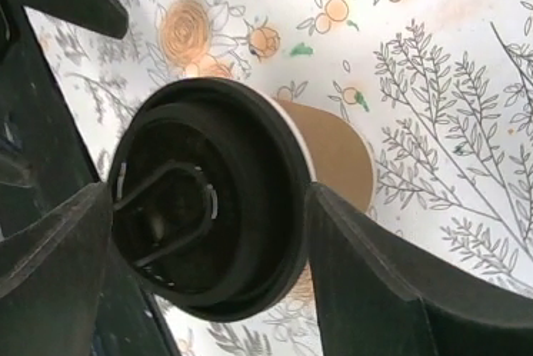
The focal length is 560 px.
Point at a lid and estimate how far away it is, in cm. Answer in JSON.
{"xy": [205, 205], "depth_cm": 18.7}
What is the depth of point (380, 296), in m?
0.083
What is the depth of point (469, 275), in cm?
8.7
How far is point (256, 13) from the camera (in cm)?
30.5
